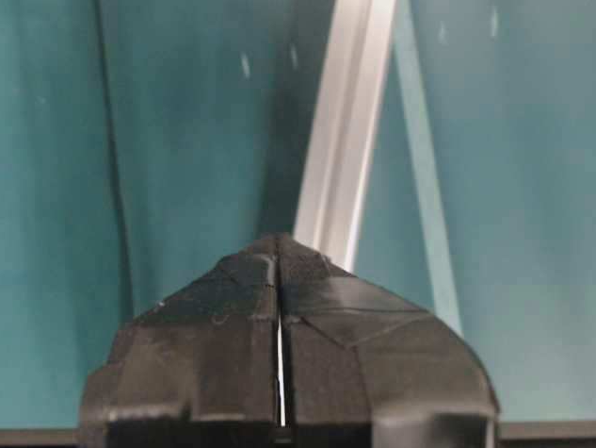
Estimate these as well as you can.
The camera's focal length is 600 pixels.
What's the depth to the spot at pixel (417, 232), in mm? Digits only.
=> 334
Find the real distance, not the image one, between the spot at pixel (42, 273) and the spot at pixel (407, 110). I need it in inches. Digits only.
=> 9.3
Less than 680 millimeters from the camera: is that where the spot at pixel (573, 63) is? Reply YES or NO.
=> YES
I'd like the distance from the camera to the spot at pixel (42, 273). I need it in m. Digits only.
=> 0.361
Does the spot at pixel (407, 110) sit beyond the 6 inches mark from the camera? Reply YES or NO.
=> YES
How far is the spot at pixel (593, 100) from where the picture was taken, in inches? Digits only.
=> 12.8
